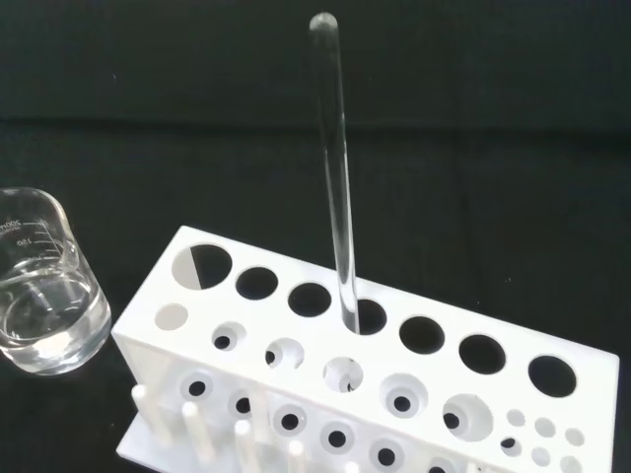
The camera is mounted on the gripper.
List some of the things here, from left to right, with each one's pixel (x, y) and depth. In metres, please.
clear glass beaker: [55, 314], 0.328 m
white test tube rack: [243, 358], 0.276 m
glass stirring rod: [323, 27], 0.164 m

